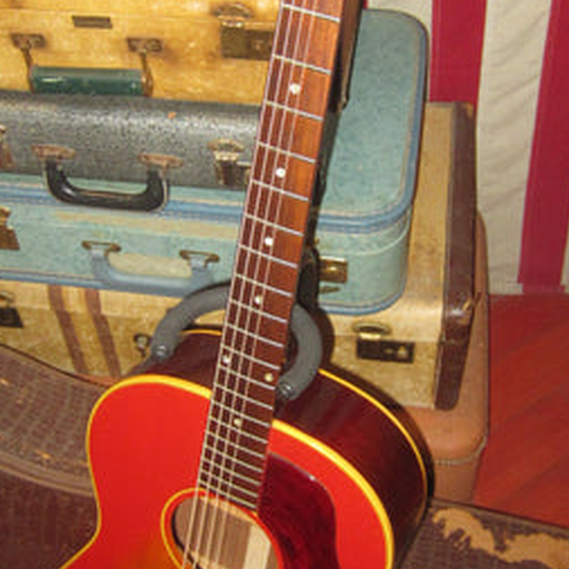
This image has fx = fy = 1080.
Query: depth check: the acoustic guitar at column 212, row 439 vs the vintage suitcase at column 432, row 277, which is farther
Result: the vintage suitcase
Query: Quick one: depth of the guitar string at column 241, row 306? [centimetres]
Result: 90 centimetres
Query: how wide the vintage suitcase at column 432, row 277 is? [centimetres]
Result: 17 centimetres
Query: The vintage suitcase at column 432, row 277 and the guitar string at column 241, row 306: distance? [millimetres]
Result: 355 millimetres
